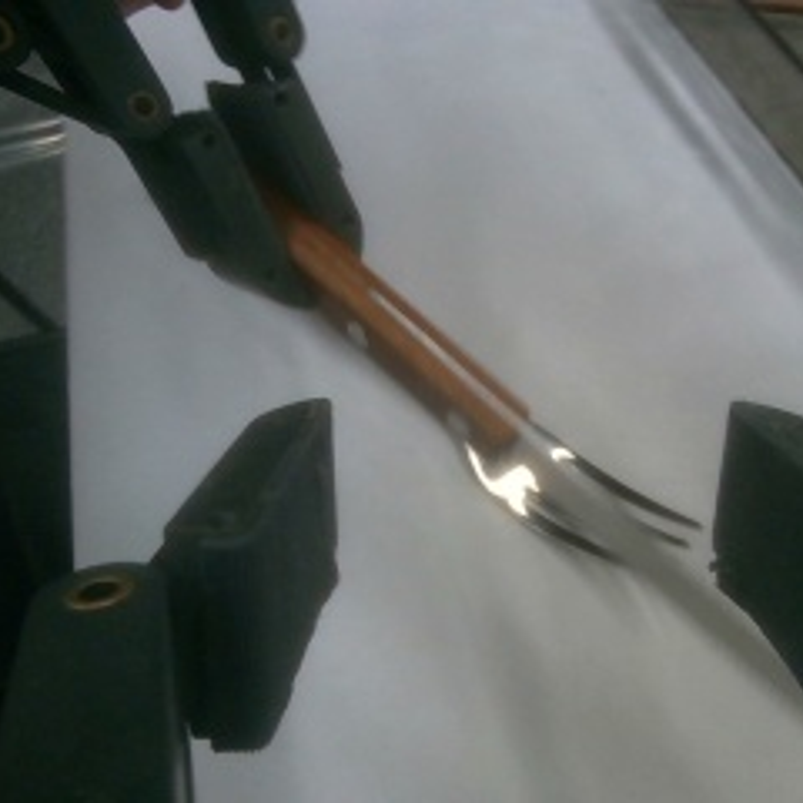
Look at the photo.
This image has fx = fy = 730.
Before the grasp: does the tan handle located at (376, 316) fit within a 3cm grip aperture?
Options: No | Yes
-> Yes
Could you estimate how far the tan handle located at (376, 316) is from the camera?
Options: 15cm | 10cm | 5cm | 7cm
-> 15cm
